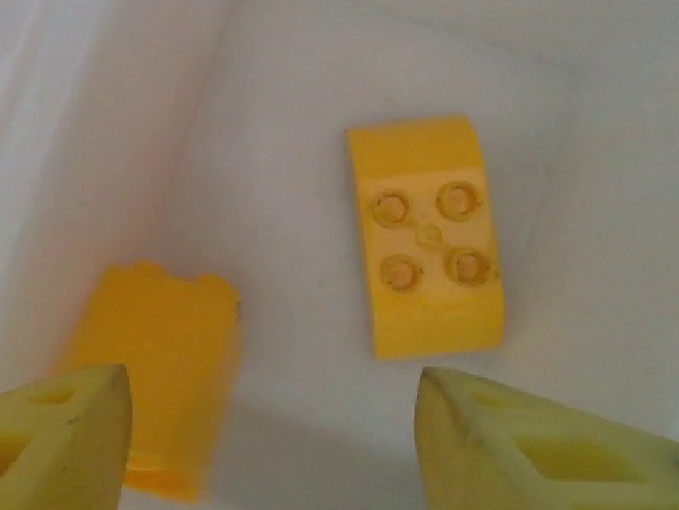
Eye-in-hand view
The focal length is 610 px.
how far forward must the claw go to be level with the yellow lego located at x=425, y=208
Approx. 0.060 m.
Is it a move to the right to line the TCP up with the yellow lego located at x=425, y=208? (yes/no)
Yes.
